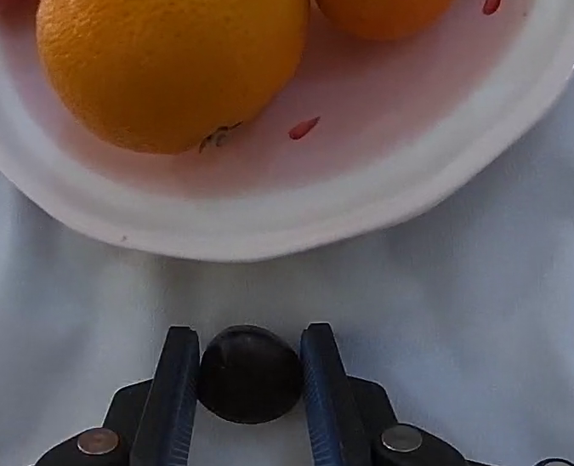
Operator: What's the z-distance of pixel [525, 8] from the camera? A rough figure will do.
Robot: Estimated at 10cm.
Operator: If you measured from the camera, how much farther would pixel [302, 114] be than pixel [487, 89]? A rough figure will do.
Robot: 3cm behind.
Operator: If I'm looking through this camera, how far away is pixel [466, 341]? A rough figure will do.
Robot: It's about 11cm away.
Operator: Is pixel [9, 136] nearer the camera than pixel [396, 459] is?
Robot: No.
